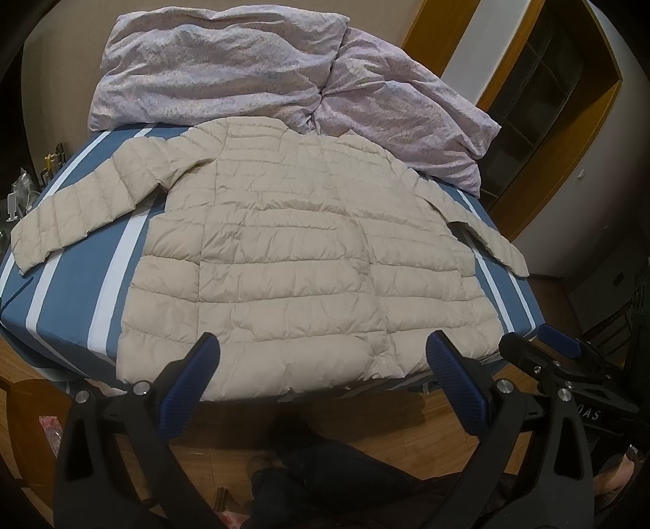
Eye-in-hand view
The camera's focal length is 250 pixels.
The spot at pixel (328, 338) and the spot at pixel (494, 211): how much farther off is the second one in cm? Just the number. 132.0
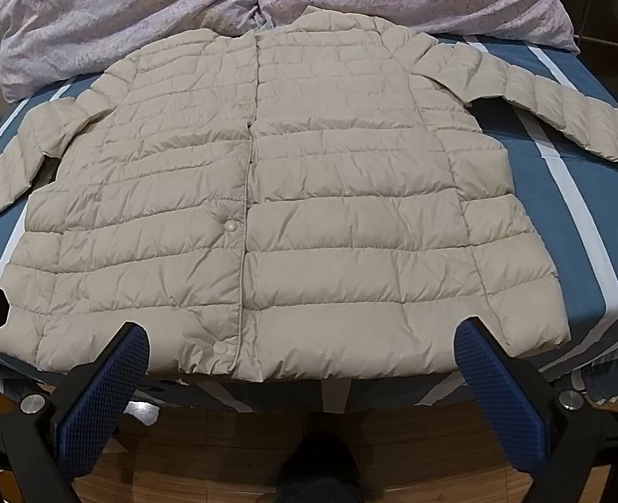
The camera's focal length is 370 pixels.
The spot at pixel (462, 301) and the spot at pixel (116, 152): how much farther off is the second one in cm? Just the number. 12.1
